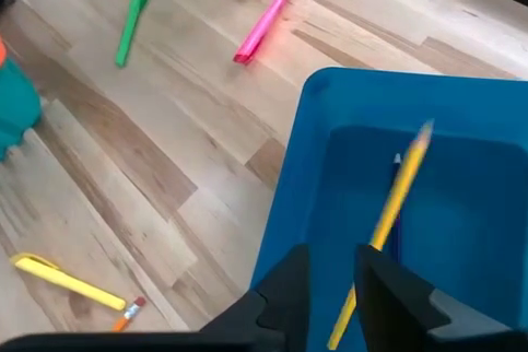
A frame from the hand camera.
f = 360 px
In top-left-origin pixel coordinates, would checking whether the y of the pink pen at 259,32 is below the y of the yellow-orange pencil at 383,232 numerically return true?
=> yes
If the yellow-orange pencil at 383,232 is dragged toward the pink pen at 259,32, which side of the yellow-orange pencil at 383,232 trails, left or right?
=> right
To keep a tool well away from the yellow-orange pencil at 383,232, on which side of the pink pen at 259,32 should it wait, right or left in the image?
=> left
